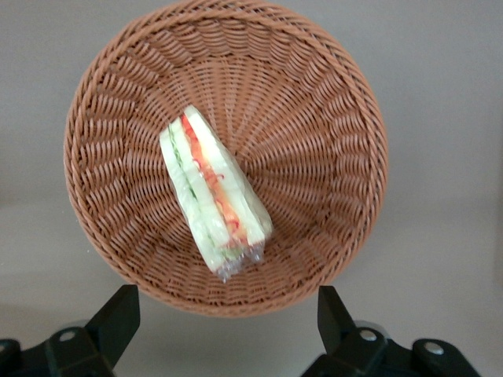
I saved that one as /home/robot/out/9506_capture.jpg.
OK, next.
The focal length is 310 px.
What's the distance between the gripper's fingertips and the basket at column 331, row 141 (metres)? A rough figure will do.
about 0.20 metres
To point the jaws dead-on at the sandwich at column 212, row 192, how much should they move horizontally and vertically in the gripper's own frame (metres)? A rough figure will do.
left by 0.02 metres, then up by 0.04 metres
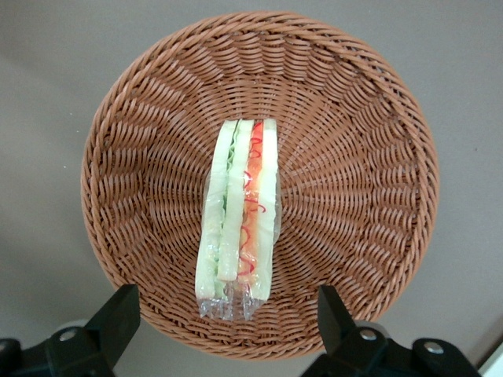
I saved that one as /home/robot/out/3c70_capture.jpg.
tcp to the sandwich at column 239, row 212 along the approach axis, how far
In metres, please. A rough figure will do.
about 0.05 metres
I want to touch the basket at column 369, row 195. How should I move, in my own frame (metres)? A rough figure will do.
right by 0.12 metres, then up by 0.03 metres, then forward by 0.13 metres
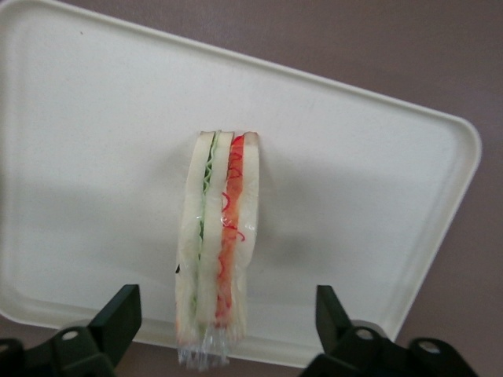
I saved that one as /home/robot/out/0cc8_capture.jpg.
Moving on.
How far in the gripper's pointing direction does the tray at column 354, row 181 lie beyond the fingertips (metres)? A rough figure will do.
about 0.10 metres
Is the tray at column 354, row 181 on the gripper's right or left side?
right
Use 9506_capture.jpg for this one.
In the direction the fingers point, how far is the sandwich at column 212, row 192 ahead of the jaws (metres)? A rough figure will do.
about 0.08 metres
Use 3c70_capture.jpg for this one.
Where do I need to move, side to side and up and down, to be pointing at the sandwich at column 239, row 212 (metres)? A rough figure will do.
right by 0.00 metres, then up by 0.03 metres
